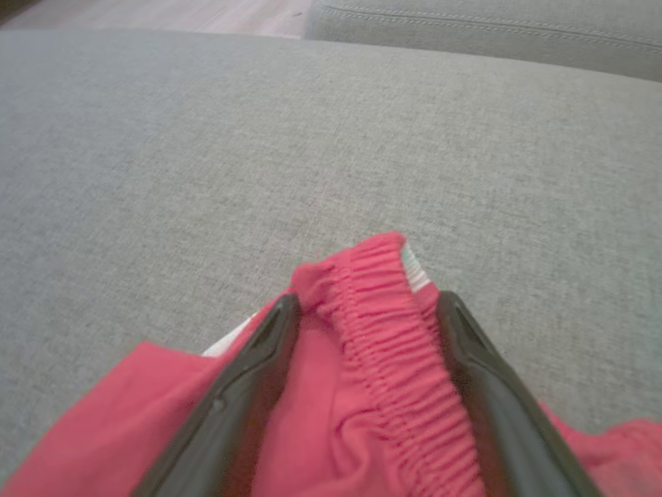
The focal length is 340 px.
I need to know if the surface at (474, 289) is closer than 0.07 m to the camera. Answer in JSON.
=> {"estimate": false}
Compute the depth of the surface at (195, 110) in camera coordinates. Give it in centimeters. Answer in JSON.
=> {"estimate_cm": 20.5}
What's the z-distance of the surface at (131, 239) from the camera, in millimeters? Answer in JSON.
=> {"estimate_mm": 150}
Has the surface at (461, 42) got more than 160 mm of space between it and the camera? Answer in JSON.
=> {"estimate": true}
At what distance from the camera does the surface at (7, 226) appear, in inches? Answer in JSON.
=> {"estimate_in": 6.6}
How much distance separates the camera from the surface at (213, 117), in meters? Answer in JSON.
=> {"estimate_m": 0.198}
